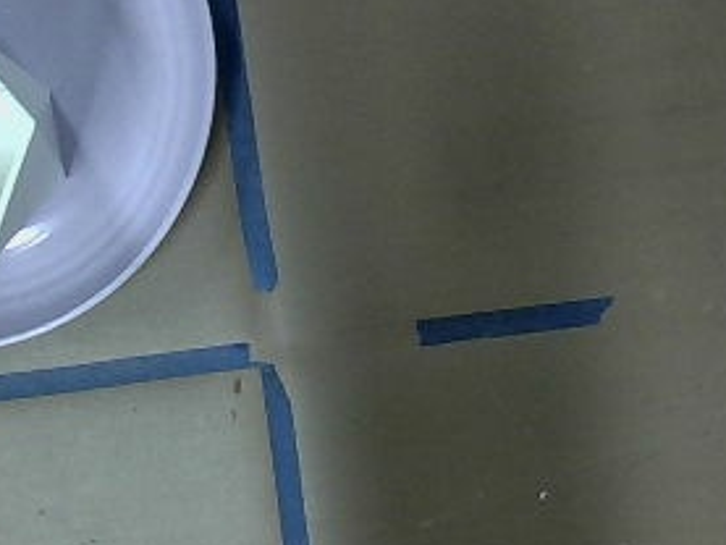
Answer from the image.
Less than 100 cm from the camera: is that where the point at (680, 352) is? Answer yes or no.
Yes.
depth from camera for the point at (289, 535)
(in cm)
Roughly 46.7 cm from the viewpoint.
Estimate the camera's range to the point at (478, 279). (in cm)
46.0 cm.
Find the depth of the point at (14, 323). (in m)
Somewhere near 0.439 m.
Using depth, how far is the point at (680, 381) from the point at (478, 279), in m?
Estimated: 0.087 m.
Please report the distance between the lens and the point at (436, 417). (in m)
That's 0.464 m.
